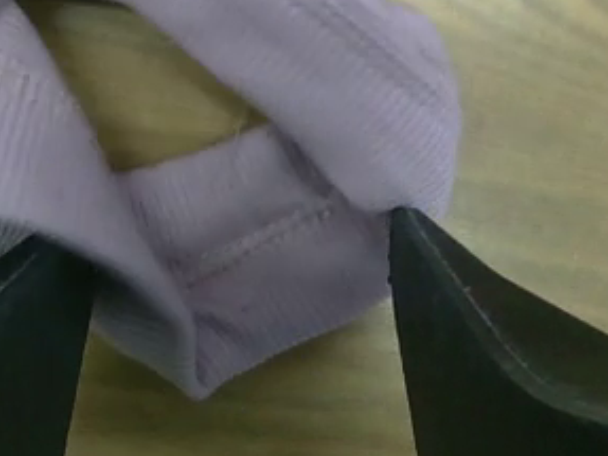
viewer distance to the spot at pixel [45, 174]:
5.2 inches
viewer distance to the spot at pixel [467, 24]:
6.2 inches
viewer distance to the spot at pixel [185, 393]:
6.7 inches
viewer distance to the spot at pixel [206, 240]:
6.1 inches
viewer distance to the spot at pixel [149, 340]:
6.1 inches
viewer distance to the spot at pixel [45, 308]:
4.6 inches
